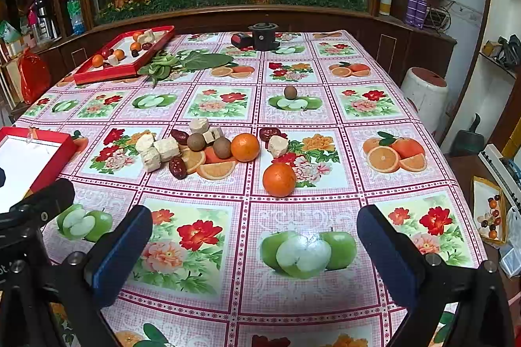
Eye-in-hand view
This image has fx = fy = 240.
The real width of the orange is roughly three centimetres.
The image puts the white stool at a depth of ninety-two centimetres.
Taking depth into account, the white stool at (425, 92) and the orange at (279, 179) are one hundred nine centimetres apart.
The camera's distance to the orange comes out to twenty-two centimetres.
